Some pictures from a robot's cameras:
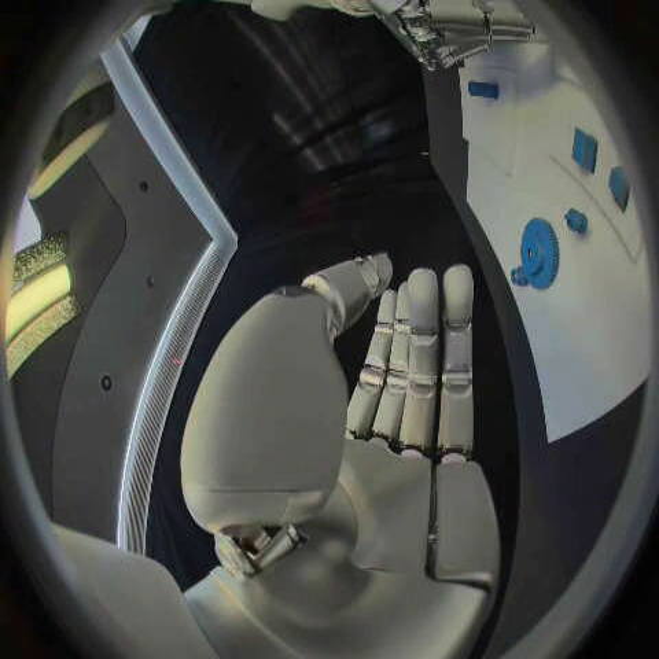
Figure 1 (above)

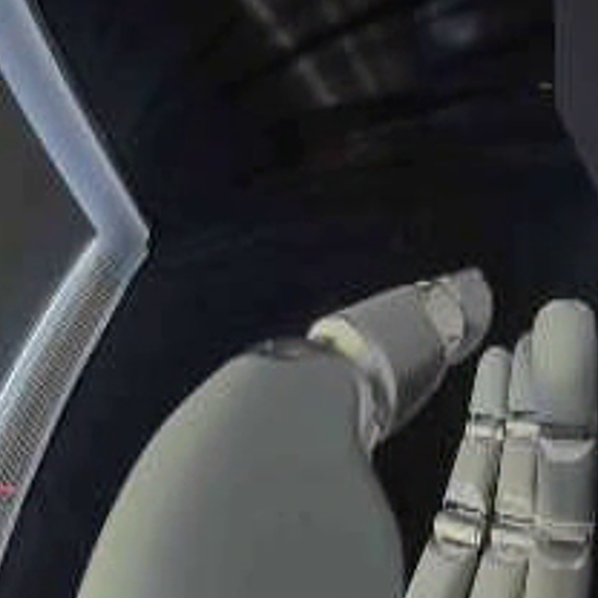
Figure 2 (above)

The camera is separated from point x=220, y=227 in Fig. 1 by 5.2 ft.
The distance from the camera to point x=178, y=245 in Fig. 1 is 4.0 ft.
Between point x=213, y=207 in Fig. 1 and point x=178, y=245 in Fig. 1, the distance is 1.7 ft.
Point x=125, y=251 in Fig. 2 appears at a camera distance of 6.2 ft.
